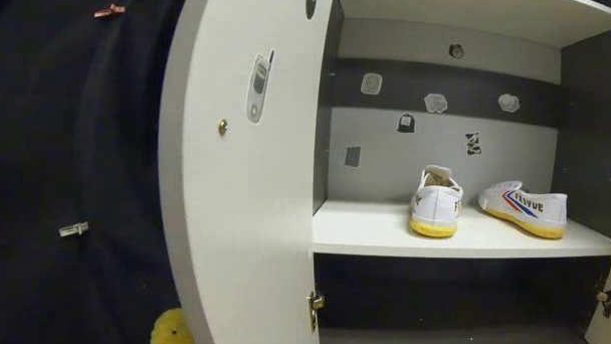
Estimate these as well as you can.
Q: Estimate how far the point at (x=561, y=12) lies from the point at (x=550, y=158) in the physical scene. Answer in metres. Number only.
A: 0.359
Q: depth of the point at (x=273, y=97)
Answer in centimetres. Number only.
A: 24.0
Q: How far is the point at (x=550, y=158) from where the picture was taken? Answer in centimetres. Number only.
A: 53.3
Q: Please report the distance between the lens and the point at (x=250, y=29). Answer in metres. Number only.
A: 0.179
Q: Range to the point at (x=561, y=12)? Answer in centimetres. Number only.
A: 35.2
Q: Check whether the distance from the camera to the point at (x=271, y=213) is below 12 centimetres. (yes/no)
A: no
